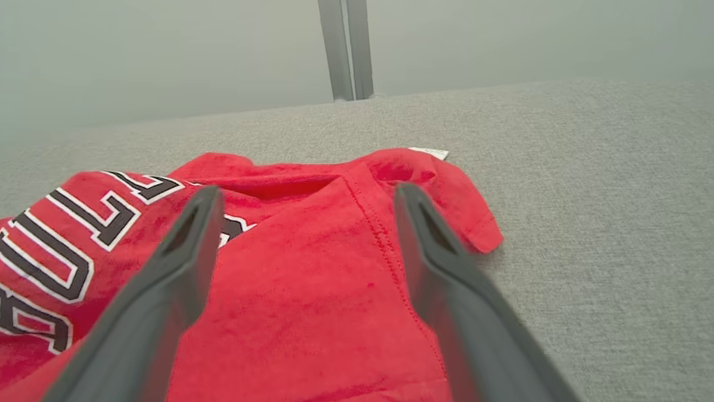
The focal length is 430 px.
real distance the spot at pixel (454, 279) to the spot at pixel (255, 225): 17.3cm.
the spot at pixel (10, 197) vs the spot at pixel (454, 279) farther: The spot at pixel (10, 197).
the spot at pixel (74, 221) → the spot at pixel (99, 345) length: 17.3cm.
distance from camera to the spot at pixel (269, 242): 22.9cm.
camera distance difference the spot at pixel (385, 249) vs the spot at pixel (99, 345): 16.3cm.
